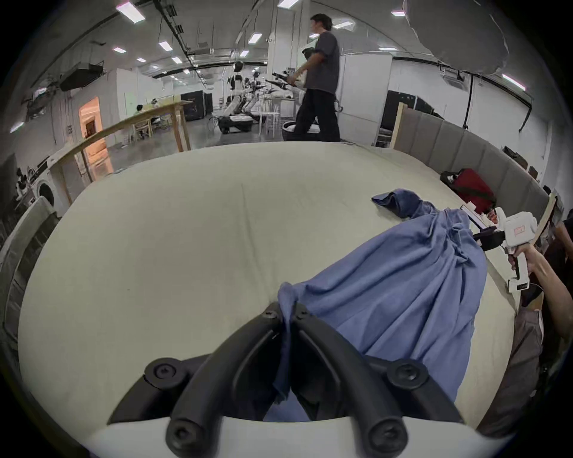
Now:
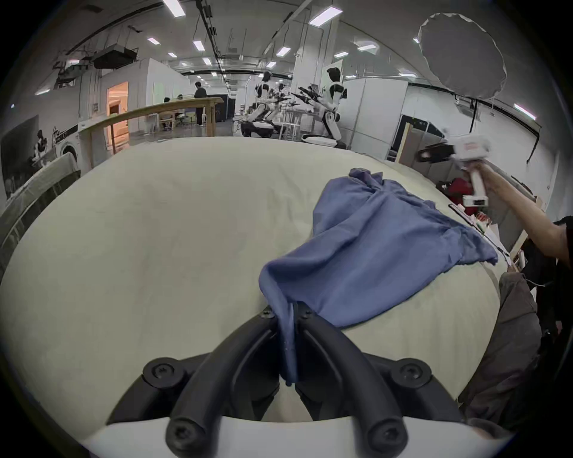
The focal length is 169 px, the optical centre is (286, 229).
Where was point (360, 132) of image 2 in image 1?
[345, 113]
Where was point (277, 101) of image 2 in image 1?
[253, 90]
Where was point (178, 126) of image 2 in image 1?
[156, 131]
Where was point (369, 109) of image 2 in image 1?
[352, 88]
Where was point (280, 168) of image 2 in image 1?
[236, 219]
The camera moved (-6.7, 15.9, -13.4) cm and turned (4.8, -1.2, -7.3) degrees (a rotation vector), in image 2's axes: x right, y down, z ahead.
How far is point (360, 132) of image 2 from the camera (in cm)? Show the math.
Same point in image 1: (345, 113)
Lens distortion: too large to triangulate
Estimated depth: about 282.1 cm
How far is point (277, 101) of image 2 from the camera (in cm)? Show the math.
Same point in image 1: (253, 90)
Lens distortion: too large to triangulate
Estimated depth: about 290.0 cm
